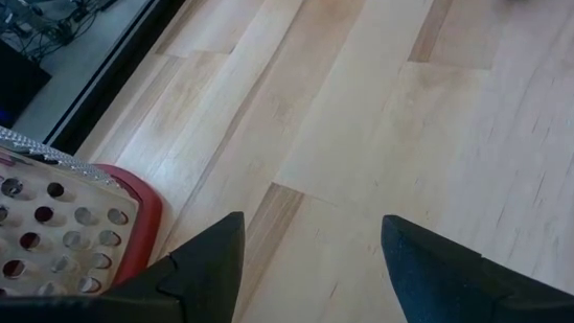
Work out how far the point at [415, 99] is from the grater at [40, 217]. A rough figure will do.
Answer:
About 0.20 m, straight-line.
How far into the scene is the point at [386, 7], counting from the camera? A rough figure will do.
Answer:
Looks like 0.22 m.
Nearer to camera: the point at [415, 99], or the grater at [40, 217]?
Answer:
The closer one is the grater at [40, 217].
